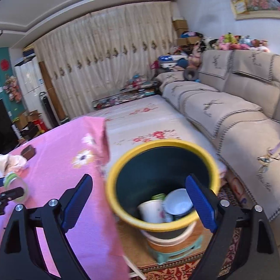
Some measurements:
Query: Can you tell how far pixel (191, 34) is from the camera, in millimeters? Return JSON.
Result: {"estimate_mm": 1613}
Query: Can you tell how far the beige sofa at (247, 121) is from the camera, in millimeters? Return JSON.
Result: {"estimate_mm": 659}
Query: Can you tell how far the yellow-rimmed dark bin at (162, 226) is from the camera, in millimeters? Return JSON.
Result: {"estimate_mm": 168}
Query: Can you tell how far pixel (40, 74) is from the camera, in millimeters? Return JSON.
Result: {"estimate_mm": 1804}
Query: Can you tell how far pixel (196, 237) is from the camera, in millimeters? Return JSON.
Result: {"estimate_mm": 363}
Query: Can you tell how far pixel (242, 197) is from the camera, in millimeters? Return JSON.
Result: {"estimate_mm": 593}
Query: How far is the yellow-rimmed dark bin at (162, 226) located from pixel (54, 140), in millimeters? Return JSON.
Result: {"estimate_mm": 419}
